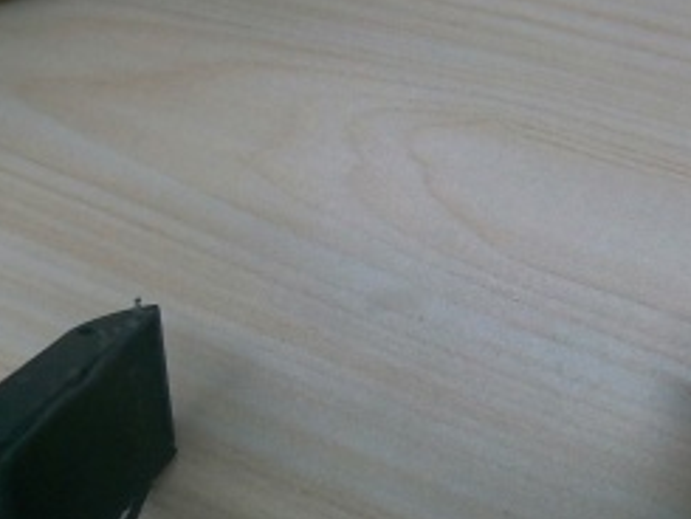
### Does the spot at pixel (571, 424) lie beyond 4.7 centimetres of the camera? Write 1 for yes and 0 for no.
1

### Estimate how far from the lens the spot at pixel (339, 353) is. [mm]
104 millimetres, roughly.

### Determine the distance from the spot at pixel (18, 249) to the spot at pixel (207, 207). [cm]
Straight line: 3.6 centimetres.

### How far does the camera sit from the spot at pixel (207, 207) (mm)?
123 millimetres.

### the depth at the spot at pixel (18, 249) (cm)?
Its depth is about 12.1 centimetres.

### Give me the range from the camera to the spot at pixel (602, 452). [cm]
I'd say 9.2 centimetres.

